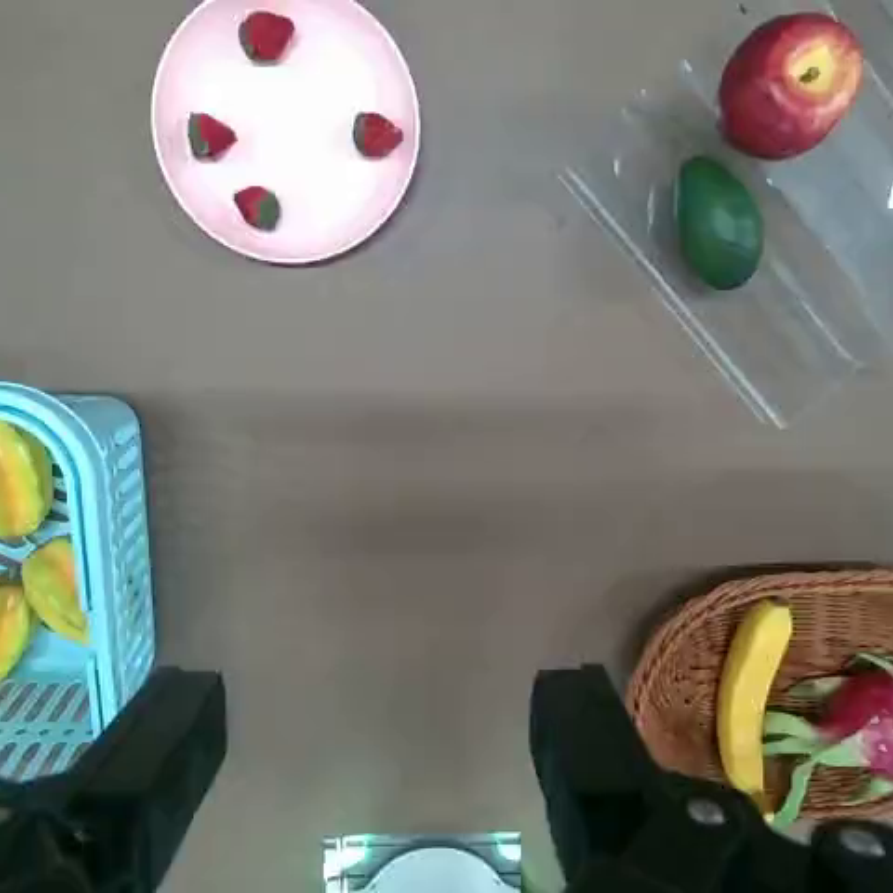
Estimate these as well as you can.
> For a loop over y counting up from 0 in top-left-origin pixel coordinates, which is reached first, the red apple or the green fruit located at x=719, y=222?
the red apple
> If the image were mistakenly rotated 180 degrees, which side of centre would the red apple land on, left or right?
left
